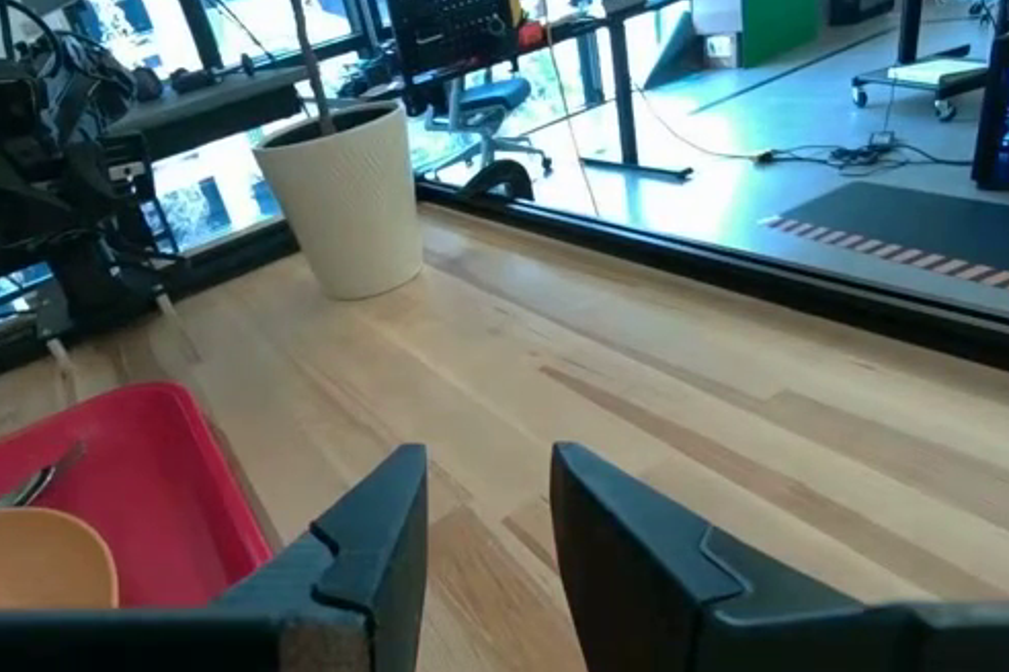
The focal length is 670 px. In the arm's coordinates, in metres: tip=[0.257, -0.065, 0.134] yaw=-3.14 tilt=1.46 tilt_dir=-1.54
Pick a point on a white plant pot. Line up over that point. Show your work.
White plant pot: pixel (341, 181)
Where the gripper would land: below the image
Offset right in the image ≈ -0.090 m
Offset up in the image ≈ 0.428 m
Image right, in the arm's axes = (cos(yaw), sin(yaw)) = (cos(-3.14), sin(-3.14)) = (-1.000, -0.002)
Image up, in the arm's axes = (-sin(yaw), cos(yaw)) = (0.002, -1.000)
Move = offset right × image right + offset up × image up = -0.090 × (-1.000, -0.002) + 0.428 × (0.002, -1.000) = (0.091, -0.428) m
New position = tip + move = (0.257, -0.065) + (0.091, -0.428) = (0.348, -0.493) m
Distance to move = √(0.091² + (-0.428)²) = 0.438 m
Lined up to begin with (within 0.02 m)? 0.438 ≥ 0.02, so no
